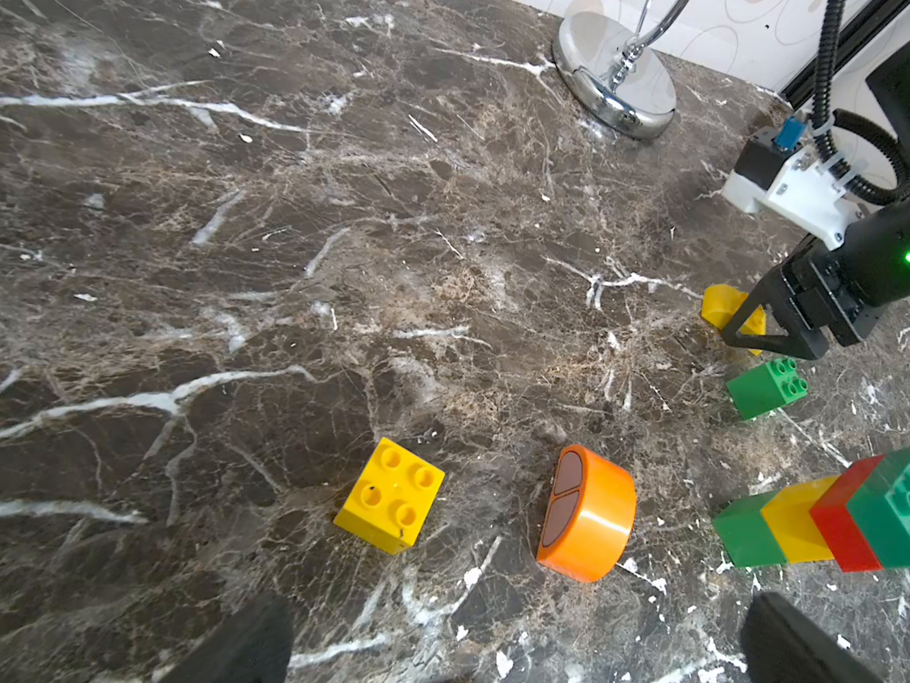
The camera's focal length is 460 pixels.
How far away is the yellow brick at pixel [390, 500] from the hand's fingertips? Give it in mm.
Something like 104 millimeters.
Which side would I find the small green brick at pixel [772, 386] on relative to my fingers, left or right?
That's right.
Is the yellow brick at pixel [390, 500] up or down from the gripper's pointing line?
Move the gripper down.
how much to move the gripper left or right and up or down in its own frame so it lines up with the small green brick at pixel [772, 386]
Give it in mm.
You'd move 192 millimeters right and 81 millimeters down.
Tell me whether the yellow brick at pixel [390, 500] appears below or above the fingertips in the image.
The yellow brick at pixel [390, 500] appears above the fingertips in the image.
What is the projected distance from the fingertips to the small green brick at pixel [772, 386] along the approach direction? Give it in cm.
23.3 centimeters.
